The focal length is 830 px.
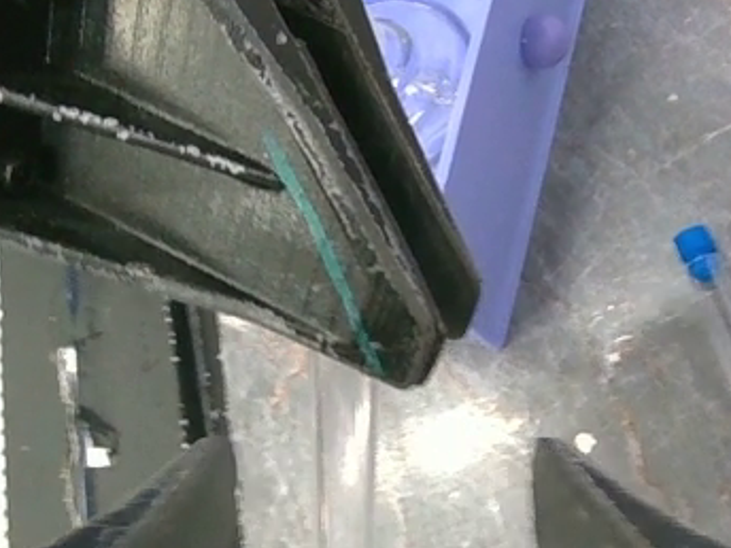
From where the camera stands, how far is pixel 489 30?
282 mm

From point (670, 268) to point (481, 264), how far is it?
2.71 inches

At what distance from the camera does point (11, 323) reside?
18.10 inches

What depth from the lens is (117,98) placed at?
0.435 ft

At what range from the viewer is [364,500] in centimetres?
32.2

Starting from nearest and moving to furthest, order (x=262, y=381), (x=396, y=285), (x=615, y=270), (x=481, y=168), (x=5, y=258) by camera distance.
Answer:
(x=396, y=285) → (x=481, y=168) → (x=615, y=270) → (x=262, y=381) → (x=5, y=258)

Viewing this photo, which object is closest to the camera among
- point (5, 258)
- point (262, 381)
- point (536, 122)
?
point (536, 122)

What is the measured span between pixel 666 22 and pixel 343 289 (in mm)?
260

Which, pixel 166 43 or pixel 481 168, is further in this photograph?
pixel 481 168

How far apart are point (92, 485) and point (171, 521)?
0.313 metres

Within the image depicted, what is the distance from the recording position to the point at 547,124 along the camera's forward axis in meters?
0.338

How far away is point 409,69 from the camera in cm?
30.8

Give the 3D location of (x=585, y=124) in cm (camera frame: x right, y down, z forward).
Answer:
(8.8, -5.9, 33.4)

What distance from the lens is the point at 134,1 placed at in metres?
0.126

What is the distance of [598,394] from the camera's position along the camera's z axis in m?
0.292

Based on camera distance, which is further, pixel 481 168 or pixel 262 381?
pixel 262 381

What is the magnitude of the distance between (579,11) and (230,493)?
0.918 ft

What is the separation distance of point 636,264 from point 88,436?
0.268m

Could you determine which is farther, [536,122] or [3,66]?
[536,122]

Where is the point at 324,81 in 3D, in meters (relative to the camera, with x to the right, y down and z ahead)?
(-0.007, -0.030, 0.136)

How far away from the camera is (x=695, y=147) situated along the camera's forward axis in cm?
30.8

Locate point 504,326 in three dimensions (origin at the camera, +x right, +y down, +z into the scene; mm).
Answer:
(53, 20, 315)

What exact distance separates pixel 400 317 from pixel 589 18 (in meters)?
0.268
